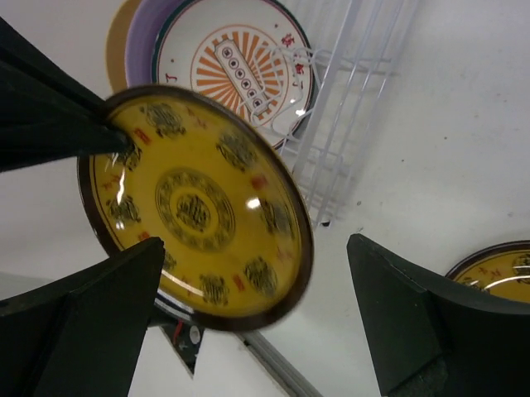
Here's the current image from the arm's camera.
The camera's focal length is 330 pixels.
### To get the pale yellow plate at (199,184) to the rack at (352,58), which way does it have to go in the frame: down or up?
up

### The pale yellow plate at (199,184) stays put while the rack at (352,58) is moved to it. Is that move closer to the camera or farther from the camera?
closer

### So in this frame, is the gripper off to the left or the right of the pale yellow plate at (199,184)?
right

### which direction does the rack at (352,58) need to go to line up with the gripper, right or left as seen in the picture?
left

